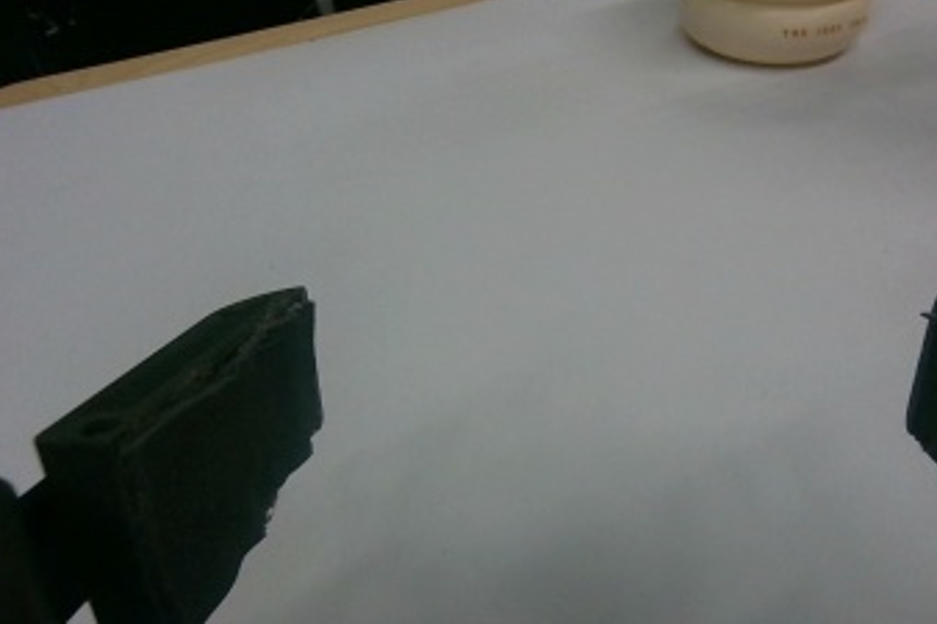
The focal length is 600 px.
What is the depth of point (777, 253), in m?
0.22
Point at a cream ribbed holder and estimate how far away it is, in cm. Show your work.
Location: (772, 9)
Endpoints: (680, 12), (869, 12)
Span in the image = 869 − 680 = 189 px
Physical span ≈ 9.6 cm
Distance from the camera = focal length × physical span ÷ span in the image = 600 × 9.6 ÷ 189 = 30.5 cm
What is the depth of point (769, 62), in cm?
31.5
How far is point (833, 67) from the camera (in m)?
0.32
